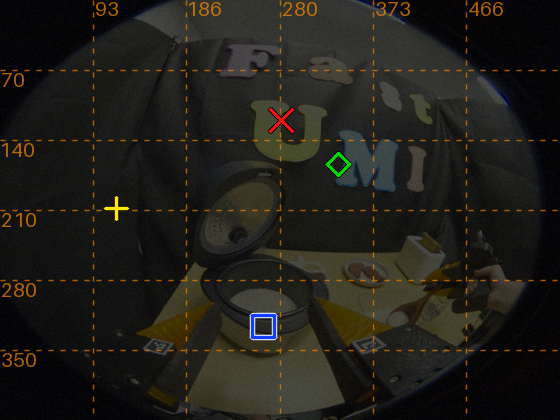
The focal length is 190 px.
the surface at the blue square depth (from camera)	25.9 centimeters
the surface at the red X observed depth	76.9 centimeters
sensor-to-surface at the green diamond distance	84.2 centimeters
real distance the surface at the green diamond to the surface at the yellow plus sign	102.8 centimeters
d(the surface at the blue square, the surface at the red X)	86.2 centimeters
